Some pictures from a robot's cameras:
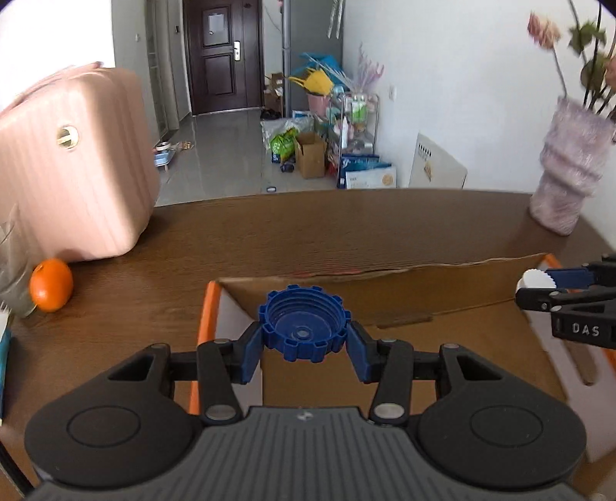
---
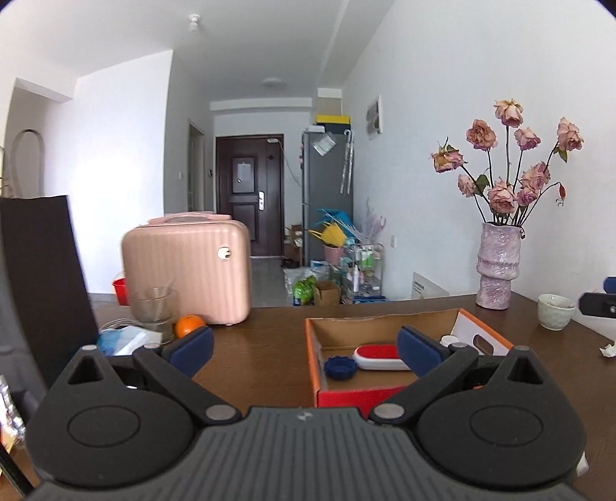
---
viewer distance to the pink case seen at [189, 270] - 0.59 meters
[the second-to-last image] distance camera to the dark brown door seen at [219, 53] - 3.34 meters
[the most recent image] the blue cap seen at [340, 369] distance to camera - 0.45 meters
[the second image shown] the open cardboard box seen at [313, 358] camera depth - 0.39 meters
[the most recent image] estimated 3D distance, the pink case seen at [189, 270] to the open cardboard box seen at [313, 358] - 0.35 meters
